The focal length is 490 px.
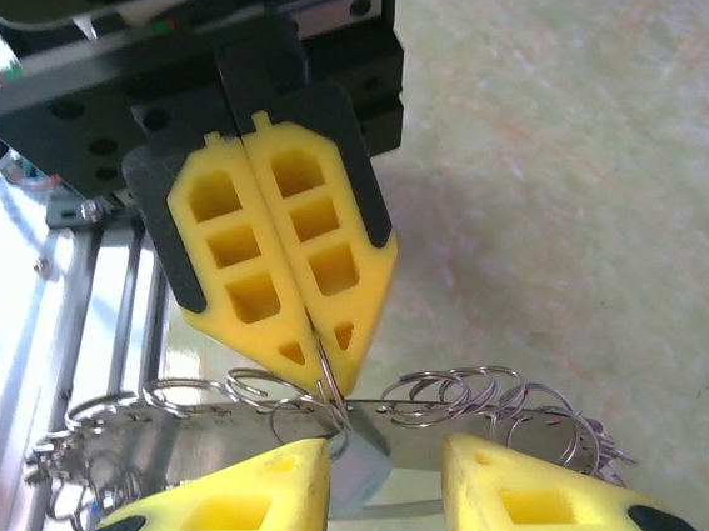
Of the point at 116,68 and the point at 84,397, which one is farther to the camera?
the point at 84,397

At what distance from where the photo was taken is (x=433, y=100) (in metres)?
0.445

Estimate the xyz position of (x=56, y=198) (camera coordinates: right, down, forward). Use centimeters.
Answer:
(-22.2, -5.0, 37.2)

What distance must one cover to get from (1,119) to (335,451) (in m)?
0.108

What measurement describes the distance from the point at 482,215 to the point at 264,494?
329mm

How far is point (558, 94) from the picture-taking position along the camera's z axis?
451 mm

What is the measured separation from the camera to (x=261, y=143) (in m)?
0.110

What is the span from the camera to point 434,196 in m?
0.381

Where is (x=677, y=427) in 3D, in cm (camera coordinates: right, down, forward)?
(19.5, 9.8, 28.2)

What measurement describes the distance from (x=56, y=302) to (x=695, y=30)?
0.660 m

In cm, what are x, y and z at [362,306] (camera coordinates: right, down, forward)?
(0.2, 0.9, 11.2)

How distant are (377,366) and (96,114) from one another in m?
0.227

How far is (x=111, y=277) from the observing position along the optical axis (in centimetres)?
34.4

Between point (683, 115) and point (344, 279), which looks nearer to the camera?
point (344, 279)

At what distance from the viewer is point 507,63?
476 millimetres

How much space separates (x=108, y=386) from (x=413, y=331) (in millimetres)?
193

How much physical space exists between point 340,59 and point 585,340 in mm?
259

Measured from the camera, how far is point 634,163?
401 millimetres

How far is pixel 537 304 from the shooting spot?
0.329 metres

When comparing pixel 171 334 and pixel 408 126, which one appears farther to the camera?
pixel 408 126

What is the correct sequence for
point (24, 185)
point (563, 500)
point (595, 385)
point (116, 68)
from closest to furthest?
point (563, 500)
point (116, 68)
point (595, 385)
point (24, 185)

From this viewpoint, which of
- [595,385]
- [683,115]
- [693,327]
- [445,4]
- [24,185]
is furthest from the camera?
[445,4]

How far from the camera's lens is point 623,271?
343mm
